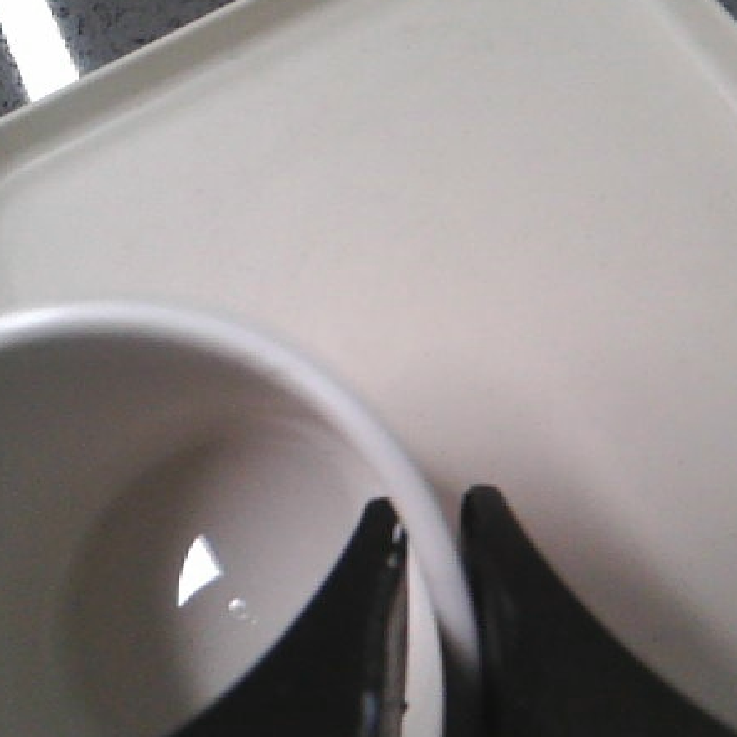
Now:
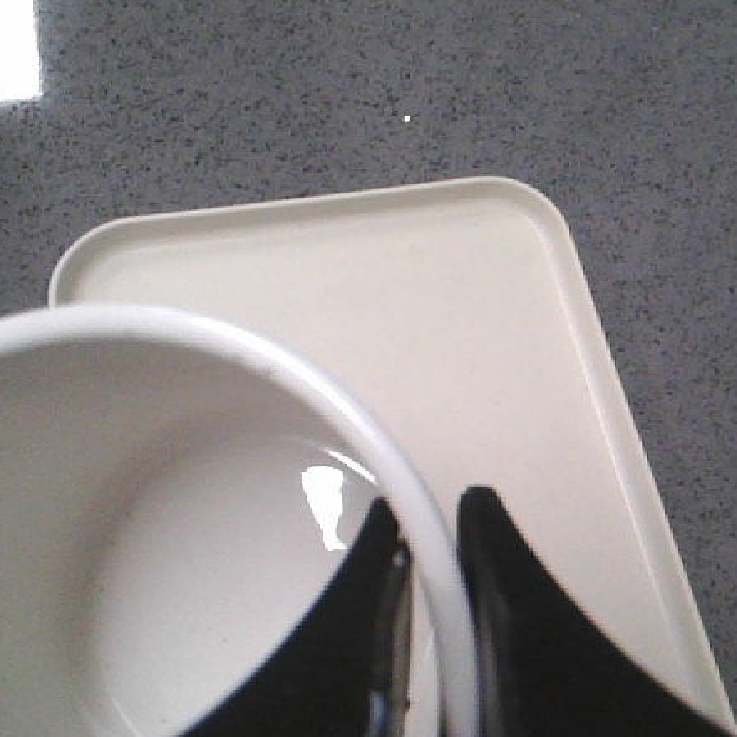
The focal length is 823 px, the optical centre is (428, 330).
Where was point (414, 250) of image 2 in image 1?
[407, 31]
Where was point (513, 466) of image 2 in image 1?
[659, 283]
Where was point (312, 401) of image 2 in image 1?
moved
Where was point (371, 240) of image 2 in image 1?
[340, 41]
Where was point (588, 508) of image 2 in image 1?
out of view
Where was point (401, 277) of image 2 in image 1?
[398, 74]
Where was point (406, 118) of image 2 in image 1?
out of view
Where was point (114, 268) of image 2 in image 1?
out of view
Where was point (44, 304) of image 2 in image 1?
out of view
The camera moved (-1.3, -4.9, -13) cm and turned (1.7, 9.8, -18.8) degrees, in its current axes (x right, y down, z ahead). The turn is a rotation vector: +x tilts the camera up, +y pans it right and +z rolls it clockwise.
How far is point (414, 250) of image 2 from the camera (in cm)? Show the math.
Match in image 1: (407, 31)
Lens distortion: small
Corrected for the turn = (407, 31) rotated by (-1.7, -9.8, 18.8) degrees = (362, 42)
Shift in y = 42 - 250 = -208 px
Pixels from centre = 42 - 330 = -288 px
Depth = (focal length * move down - pixels from centre * move ahead) / shift = (823 * (-4.9) - (-288) * (-13)) / (-208) = (-4032.7 - 3744) / (-208) = -7776.7 / (-208) = 37.4 cm
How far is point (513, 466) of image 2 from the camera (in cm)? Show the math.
Match in image 1: (659, 283)
Lens distortion: small
Corrected for the turn = (659, 283) rotated by (-1.7, -9.8, 18.8) degrees = (514, 360)
Shift in y = 360 - 466 = -106 px
Pixels from centre = 360 - 330 = 30 px
Depth = (focal length * move down - pixels from centre * move ahead) / shift = (823 * (-4.9) - 30 * (-13)) / (-106) = (-4032.7 - (-390)) / (-106) = -3642.7 / (-106) = 34.4 cm
